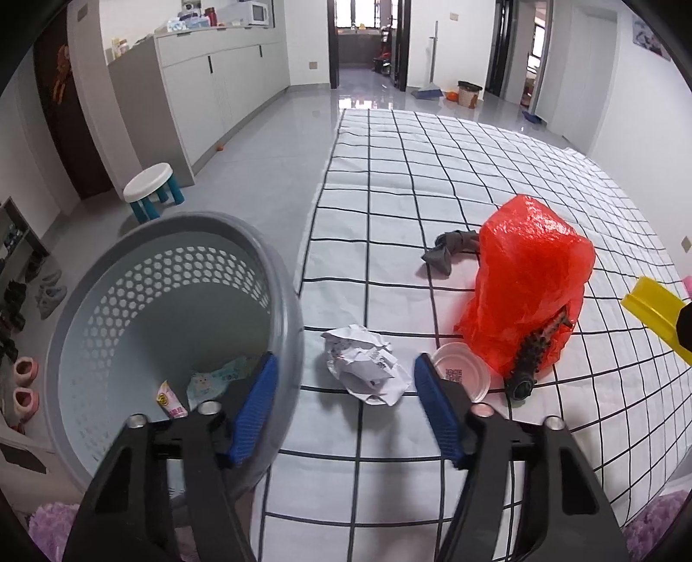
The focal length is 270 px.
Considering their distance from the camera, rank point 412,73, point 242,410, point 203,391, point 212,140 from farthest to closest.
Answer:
point 412,73 → point 212,140 → point 203,391 → point 242,410

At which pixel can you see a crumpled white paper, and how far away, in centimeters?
(368, 365), 12.6 centimeters

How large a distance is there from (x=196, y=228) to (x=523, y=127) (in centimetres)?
315.9

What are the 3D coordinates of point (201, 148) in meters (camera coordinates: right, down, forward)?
(-0.786, -0.764, 1.128)

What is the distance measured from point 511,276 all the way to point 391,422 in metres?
0.100

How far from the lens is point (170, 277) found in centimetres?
25.5

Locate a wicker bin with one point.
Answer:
(469, 93)

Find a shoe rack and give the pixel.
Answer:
[17, 276]

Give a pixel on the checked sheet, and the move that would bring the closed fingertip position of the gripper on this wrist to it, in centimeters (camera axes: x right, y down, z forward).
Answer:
[432, 172], offset (10.2, -17.4, 15.3)

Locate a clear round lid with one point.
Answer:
(462, 374)

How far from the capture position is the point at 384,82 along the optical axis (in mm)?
2616

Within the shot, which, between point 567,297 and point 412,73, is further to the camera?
point 412,73

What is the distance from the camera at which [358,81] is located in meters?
2.621

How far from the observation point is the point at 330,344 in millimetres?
139

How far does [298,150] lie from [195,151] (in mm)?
563

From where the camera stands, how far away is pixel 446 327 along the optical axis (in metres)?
0.167

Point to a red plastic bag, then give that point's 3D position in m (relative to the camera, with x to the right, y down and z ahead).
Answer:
(525, 281), at (0.091, -0.004, 0.113)

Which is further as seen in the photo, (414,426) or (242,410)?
(414,426)

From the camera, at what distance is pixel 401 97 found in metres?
2.120

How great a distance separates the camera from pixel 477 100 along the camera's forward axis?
199.9 centimetres

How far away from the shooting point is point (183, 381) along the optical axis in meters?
0.325

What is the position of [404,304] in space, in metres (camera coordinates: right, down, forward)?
(0.039, 0.010, 0.177)

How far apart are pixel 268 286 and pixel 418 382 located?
10.4 cm
